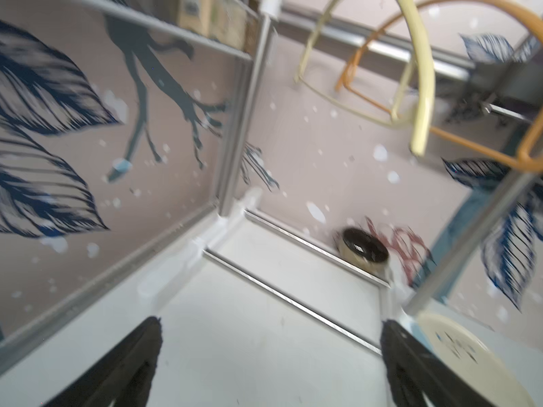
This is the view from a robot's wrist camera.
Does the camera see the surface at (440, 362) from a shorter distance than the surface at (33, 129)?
yes

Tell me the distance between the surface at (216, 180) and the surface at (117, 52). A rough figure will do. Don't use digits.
three hundred sixty-nine millimetres

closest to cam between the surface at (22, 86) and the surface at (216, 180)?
the surface at (22, 86)

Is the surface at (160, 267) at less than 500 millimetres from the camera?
yes

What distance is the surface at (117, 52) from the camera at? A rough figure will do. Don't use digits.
two hundred seventy-two millimetres

